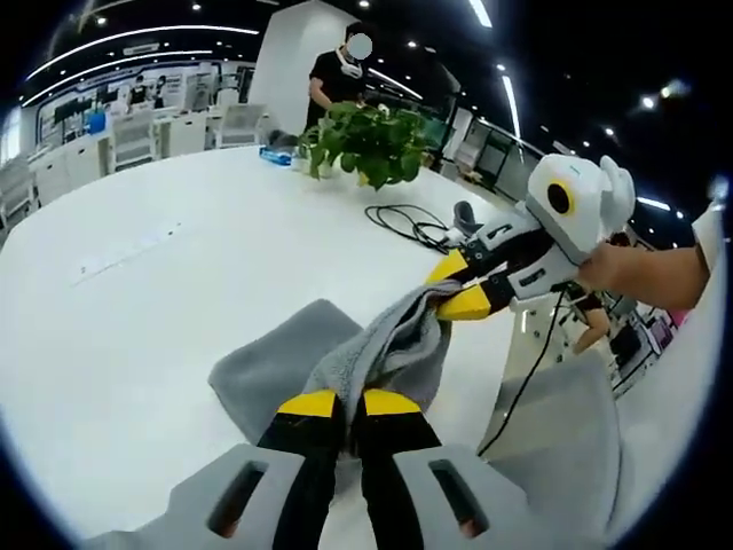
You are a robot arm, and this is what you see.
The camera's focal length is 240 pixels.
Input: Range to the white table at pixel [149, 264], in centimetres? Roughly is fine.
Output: 29 cm
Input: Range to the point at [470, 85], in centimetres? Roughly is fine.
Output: 374 cm
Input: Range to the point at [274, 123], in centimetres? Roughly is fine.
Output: 227 cm
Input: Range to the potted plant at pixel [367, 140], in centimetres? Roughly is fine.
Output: 56 cm
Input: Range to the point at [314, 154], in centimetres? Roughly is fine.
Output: 61 cm
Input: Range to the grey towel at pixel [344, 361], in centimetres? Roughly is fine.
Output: 12 cm
